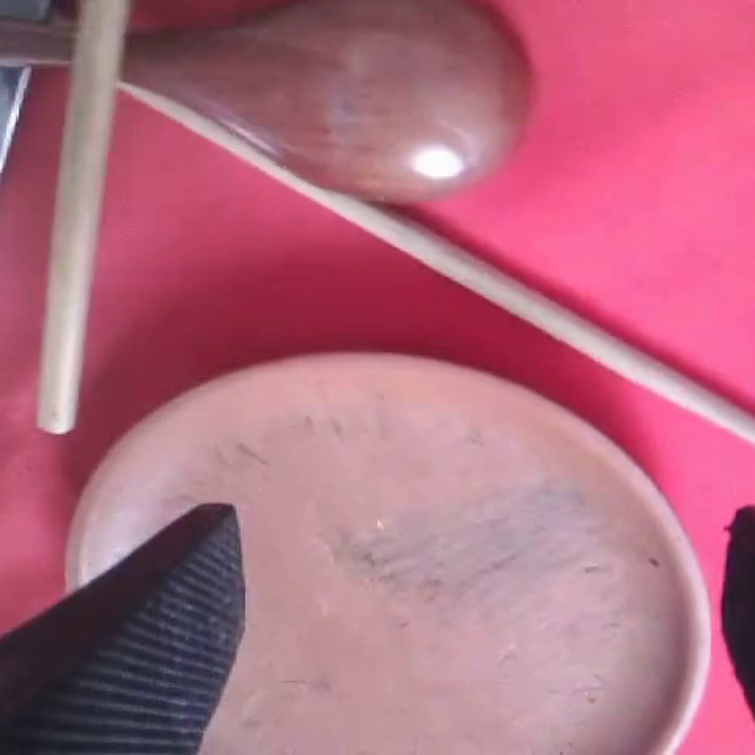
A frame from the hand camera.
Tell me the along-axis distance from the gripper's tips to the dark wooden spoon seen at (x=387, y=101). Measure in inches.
Still 1.4 in.

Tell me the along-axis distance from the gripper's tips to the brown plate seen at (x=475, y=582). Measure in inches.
Still 1.9 in.

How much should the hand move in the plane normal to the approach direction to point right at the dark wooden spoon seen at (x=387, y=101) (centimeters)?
Go 1.5 cm to the left and 6.5 cm up.

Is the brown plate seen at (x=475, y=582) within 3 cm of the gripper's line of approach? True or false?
false

